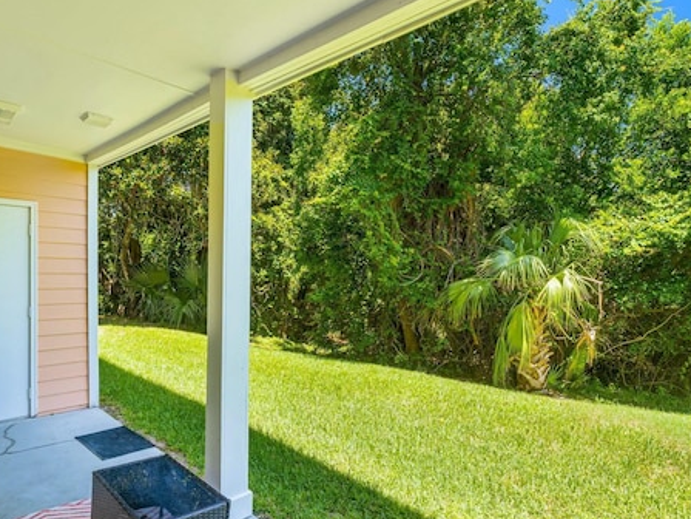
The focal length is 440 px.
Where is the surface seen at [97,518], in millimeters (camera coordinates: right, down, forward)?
(-1173, 1224, 1991)

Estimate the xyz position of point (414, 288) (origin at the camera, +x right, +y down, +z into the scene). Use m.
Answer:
(1.05, 0.45, 6.88)

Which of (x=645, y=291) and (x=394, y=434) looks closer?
(x=394, y=434)

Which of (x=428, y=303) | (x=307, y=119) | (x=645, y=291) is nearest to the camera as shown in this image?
(x=645, y=291)

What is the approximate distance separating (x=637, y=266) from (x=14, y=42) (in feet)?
21.2

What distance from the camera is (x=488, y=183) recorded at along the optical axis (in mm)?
7025

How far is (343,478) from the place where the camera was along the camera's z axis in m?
3.02

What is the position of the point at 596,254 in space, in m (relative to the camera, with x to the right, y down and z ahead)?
(2.98, -0.05, 5.41)

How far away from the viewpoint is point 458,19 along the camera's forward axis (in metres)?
6.94

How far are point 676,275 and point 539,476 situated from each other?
3860 mm

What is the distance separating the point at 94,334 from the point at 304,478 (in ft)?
9.09

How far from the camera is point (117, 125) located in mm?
3417

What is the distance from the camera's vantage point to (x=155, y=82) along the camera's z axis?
8.61ft

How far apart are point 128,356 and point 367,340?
3.84m

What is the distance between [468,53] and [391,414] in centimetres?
540

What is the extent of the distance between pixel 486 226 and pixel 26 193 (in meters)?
5.99

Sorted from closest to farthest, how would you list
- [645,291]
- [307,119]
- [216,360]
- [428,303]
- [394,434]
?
[216,360] < [394,434] < [645,291] < [428,303] < [307,119]

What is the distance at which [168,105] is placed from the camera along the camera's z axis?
9.88 ft

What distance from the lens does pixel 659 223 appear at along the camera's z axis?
5.48m

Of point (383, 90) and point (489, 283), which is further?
point (383, 90)

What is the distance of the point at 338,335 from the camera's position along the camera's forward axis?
8.05 metres

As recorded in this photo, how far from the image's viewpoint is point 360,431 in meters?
3.88
